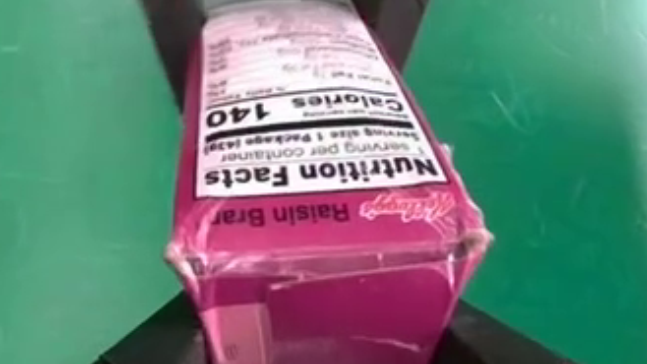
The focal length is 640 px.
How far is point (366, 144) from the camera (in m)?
0.097
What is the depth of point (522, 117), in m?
0.333
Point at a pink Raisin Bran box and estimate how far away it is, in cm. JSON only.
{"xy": [329, 244], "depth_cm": 8.0}
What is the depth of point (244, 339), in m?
0.087
